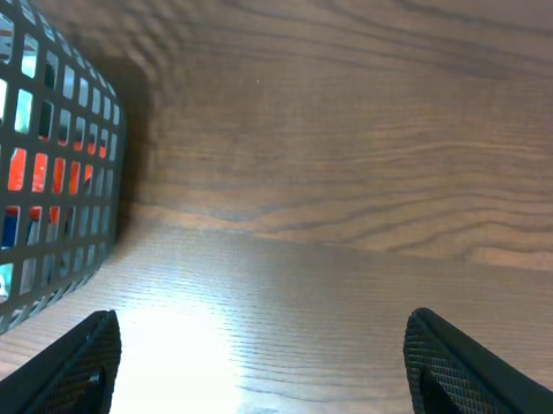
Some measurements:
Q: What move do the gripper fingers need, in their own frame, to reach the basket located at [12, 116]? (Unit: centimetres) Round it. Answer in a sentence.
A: In the tool frame, the basket is offset from the fingertips by 15 centimeters to the left, 3 centimeters up and 14 centimeters forward.
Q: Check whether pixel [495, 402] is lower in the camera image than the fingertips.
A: Yes.
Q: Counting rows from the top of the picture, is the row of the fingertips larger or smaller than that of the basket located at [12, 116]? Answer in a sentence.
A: The row number is larger for the fingertips.
